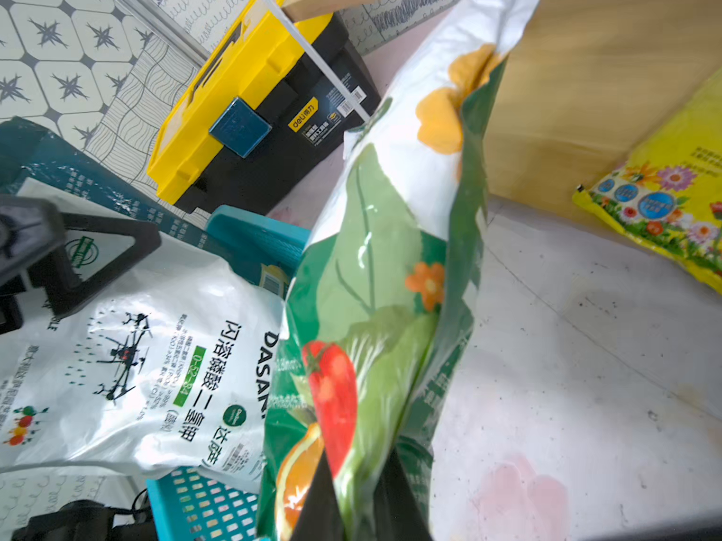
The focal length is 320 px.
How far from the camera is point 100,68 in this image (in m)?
0.588

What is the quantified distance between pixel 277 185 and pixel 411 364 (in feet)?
1.662

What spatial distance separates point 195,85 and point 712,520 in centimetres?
68.4

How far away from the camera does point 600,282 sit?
0.226 m

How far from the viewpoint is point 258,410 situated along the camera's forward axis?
10.87 inches

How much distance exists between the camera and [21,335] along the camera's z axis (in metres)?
0.222

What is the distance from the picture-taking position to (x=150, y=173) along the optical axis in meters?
0.468

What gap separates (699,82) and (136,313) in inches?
16.57

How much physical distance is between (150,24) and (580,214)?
2.803 feet

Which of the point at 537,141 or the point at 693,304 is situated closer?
the point at 693,304

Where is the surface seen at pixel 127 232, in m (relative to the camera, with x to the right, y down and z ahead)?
(-0.158, -0.024, 0.211)

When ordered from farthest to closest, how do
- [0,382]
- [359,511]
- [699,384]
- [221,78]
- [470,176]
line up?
1. [221,78]
2. [0,382]
3. [699,384]
4. [470,176]
5. [359,511]

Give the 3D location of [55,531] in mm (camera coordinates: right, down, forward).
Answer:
(-313, 250, 322)

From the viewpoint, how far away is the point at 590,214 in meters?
0.213

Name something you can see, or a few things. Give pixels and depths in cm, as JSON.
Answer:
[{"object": "fertilizer bag", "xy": [377, 264], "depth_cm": 8.3}, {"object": "white bag", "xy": [126, 363], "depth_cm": 25.8}, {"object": "yellow flowered bag", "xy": [717, 185], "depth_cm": 16.1}]

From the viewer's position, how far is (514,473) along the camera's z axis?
217 mm

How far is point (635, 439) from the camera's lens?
0.188 metres
